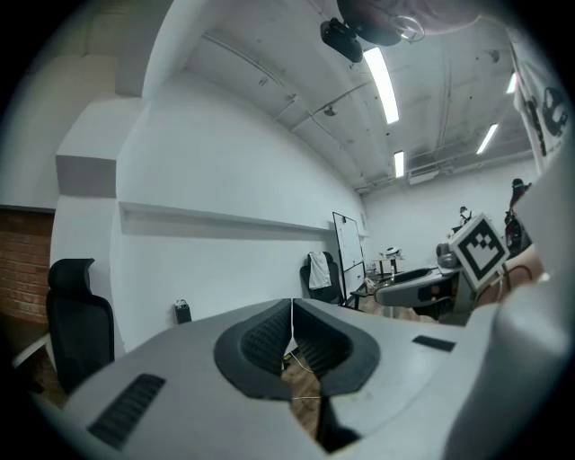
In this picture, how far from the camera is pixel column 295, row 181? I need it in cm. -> The camera is 164.0 cm from pixel column 295, row 181.
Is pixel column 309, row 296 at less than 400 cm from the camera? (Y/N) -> Y
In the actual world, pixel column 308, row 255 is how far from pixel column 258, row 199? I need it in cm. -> They're about 92.4 cm apart.
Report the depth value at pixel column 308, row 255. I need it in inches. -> About 65.2 in from the camera.
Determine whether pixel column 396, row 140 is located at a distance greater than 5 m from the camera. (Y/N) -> N
